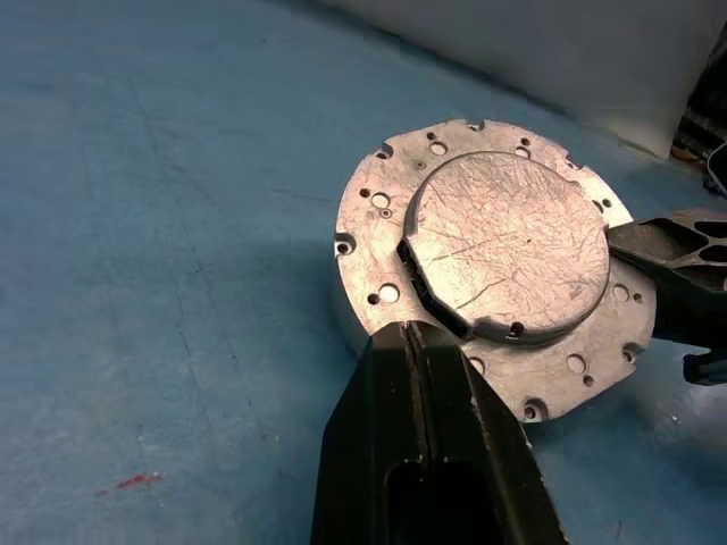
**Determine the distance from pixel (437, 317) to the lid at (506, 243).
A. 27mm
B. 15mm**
A

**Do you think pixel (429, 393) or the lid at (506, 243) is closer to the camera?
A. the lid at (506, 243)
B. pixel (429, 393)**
B

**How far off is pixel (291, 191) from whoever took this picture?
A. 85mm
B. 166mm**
B

